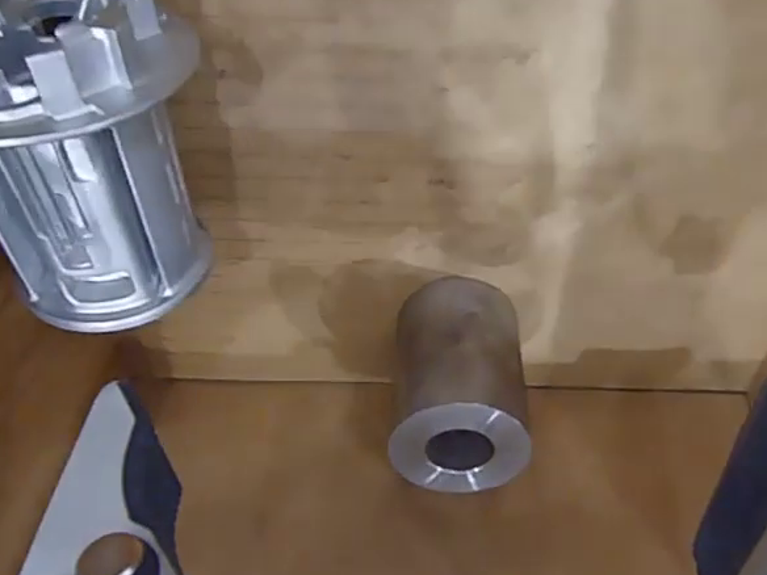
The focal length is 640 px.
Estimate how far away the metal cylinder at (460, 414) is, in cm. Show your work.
Actual size ≈ 7.4 cm
Endpoints: (460, 277), (460, 491)
Size in the image = 491 - 277 = 214 px
Distance from the camera = focal length × actual size / size in the image = 640 × 7.4 / 214 = 22.1 cm
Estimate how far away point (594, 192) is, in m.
0.205
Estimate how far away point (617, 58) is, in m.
0.174
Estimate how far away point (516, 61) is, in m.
0.174
